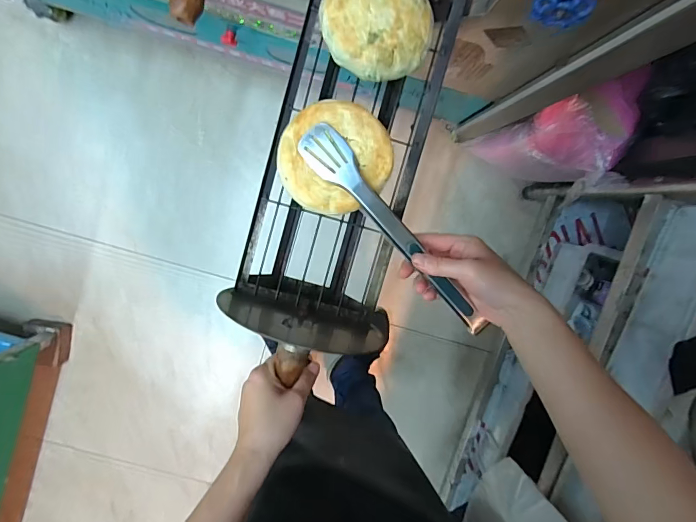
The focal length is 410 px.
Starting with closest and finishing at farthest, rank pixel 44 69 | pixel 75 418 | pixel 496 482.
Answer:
pixel 496 482
pixel 44 69
pixel 75 418

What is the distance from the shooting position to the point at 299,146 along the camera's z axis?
410 mm

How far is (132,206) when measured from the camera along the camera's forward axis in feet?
3.689

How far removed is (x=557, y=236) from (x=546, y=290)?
0.443ft

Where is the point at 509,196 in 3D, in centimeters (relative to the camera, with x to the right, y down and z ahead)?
(45.8, -18.5, 116.5)

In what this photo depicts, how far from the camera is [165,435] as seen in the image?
1238 millimetres

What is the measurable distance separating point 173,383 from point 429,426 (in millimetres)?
771

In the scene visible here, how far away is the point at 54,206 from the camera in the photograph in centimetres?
112.7

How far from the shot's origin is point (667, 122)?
0.752 m

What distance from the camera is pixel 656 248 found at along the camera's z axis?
26.59 inches

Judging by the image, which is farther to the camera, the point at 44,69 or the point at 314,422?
the point at 44,69

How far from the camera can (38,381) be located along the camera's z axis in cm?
110.8

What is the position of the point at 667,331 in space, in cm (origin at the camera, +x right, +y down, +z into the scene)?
(46.1, 9.9, 61.0)

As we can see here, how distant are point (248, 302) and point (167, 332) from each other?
0.853 metres

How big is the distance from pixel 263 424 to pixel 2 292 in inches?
45.17

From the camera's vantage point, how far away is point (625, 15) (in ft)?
1.371

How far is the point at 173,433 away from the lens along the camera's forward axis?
1.235m

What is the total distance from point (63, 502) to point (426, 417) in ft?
3.732

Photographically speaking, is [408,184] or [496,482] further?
[496,482]

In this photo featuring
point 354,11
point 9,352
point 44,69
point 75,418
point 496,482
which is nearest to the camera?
point 354,11

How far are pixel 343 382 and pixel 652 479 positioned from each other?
2.640 ft

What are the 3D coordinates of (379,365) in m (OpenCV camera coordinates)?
(0.094, 0.307, 1.238)

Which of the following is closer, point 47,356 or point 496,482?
point 496,482
